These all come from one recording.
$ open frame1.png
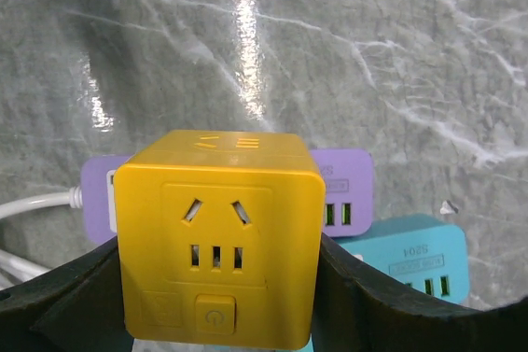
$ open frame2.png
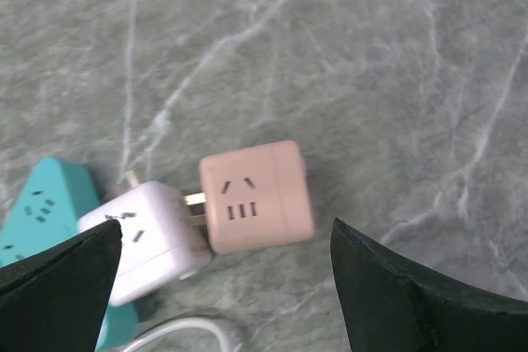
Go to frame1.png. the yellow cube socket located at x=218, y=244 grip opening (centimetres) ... 6
